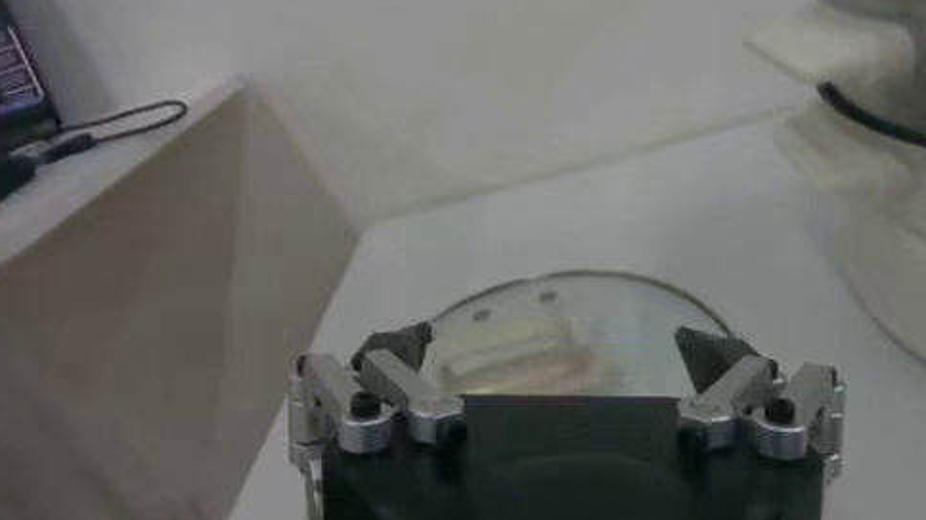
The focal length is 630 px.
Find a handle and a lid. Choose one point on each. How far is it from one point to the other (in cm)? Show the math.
Handle: pixel (827, 46), depth: about 27.6 cm
Lid: pixel (563, 331), depth: about 37.6 cm
Gap in the image plane: about 18.6 cm
Depth gap = 37.6 - 27.6 = 10.0 cm
Straight-line distance = sqrt(gap in the image plane^2 + depth gap^2) = sqrt(18.6^2 + 10.0^2) = 21.1 cm
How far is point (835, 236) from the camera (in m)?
0.461
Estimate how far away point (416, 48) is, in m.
0.630
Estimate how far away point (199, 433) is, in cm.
87.0
